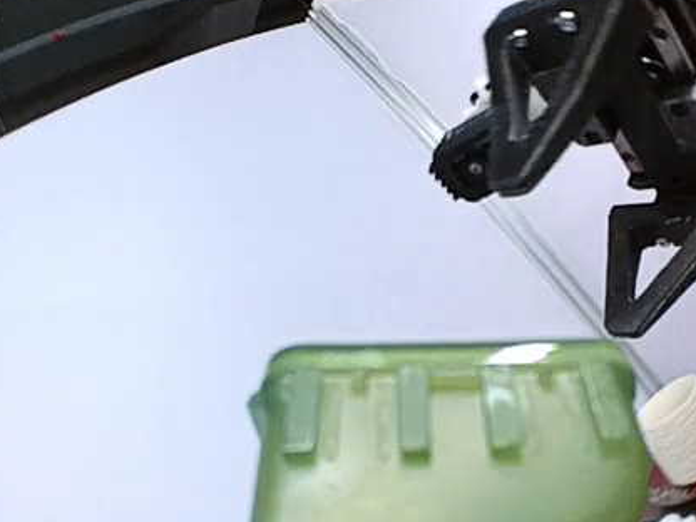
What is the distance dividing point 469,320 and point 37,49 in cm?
233.9

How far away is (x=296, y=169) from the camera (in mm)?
865

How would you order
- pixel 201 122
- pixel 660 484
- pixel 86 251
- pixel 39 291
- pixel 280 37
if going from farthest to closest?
pixel 280 37, pixel 201 122, pixel 86 251, pixel 39 291, pixel 660 484

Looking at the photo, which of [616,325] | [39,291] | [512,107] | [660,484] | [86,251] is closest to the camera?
[512,107]

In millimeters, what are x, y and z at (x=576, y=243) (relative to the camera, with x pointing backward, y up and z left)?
(-856, 32, -366)

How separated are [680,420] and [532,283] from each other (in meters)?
0.42

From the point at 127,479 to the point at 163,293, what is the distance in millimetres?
238

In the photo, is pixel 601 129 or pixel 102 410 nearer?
pixel 601 129

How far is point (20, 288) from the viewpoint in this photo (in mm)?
652

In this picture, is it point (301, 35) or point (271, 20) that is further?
point (271, 20)

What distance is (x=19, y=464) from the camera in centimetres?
55.0

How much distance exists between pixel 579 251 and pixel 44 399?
0.80 meters

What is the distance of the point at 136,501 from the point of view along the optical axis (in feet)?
1.87

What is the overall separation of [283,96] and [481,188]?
0.73m

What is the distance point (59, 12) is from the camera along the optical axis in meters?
2.60

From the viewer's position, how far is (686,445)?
1.565 feet

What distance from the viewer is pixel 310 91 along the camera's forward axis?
0.96 m

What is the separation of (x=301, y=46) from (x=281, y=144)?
0.26 metres

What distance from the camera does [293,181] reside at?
2.799ft

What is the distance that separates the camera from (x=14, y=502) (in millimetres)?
526

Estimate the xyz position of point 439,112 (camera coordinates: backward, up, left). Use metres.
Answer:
(-0.955, 0.260, -0.154)

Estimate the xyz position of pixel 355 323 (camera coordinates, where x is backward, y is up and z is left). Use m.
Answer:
(-0.758, -0.084, -0.010)

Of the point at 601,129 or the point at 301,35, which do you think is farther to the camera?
the point at 301,35
